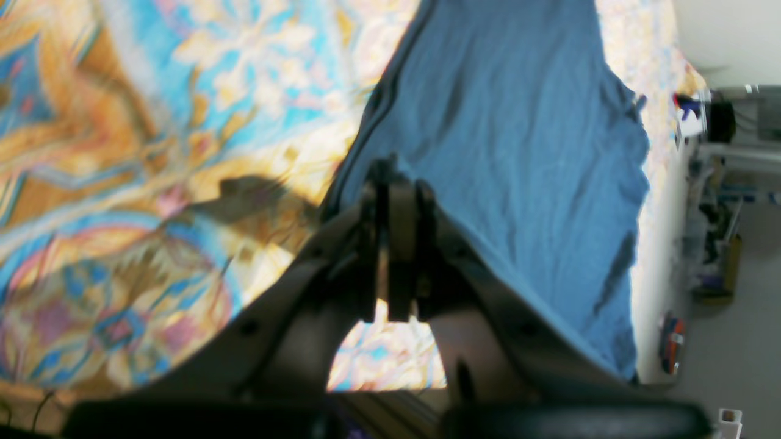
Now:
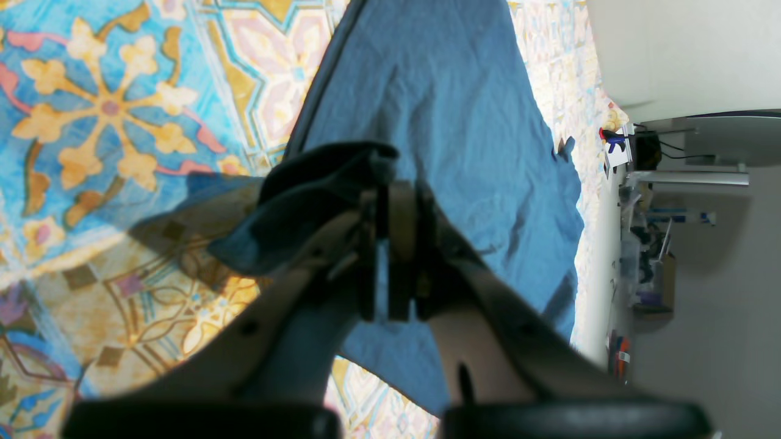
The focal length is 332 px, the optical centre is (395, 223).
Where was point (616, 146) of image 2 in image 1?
[690, 113]
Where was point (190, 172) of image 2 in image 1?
[303, 104]
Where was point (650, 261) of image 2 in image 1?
[716, 241]
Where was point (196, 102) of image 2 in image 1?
[310, 40]
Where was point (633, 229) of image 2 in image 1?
[701, 207]
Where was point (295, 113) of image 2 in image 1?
[386, 57]
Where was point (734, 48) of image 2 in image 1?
out of view
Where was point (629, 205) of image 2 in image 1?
[699, 181]
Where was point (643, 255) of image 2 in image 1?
[709, 235]
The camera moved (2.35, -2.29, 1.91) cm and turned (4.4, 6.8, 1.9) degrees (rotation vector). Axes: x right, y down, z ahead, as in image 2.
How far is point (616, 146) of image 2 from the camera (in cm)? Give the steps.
In image 1: (690, 113)
Lens distortion: small
With the camera's turn undone = (690, 113) rotated by (-4.4, -6.8, -1.9) degrees = (618, 141)
Shift in y = 141 - 146 = -5 px, too small to triangulate
Depth by eye ~ 96.7 cm
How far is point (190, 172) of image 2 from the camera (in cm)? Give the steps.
In image 1: (303, 104)
Lens distortion: small
With the camera's turn undone = (303, 104) rotated by (-4.4, -6.8, -1.9) degrees = (258, 132)
Shift in x = 258 - 190 = 68 px
Pixels from centre = 258 - 395 = -137 px
Depth = (focal length * move right - pixels from centre * move ahead) / shift = (332 * 2.35 - (-137) * 1.91) / 68 = (780.2 - (-261.67)) / 68 = 1041.87 / 68 = 15.3 cm
